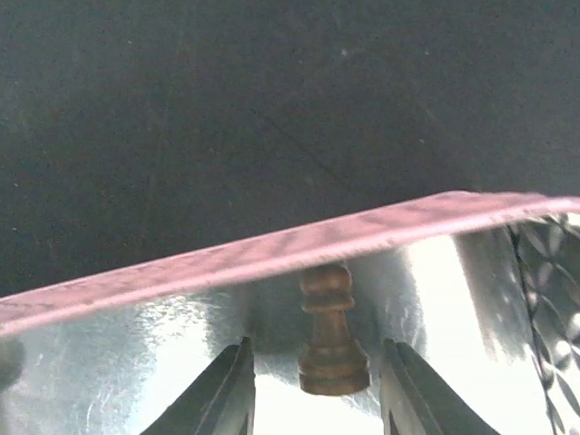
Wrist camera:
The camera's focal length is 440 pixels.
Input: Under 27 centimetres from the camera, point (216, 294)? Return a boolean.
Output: true
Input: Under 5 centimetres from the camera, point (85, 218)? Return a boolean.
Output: false
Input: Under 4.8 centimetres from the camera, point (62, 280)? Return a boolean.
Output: false
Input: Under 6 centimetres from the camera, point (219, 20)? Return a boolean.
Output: false
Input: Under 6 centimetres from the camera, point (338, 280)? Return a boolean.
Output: false
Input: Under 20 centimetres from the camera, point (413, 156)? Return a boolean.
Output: true
